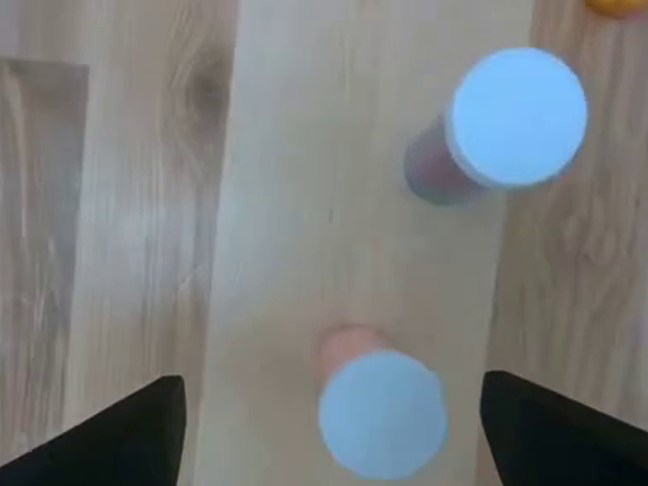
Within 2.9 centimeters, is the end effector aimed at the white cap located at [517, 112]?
no
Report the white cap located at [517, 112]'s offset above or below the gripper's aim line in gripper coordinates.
up by 0.054 meters
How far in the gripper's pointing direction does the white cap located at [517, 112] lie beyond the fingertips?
0.016 meters
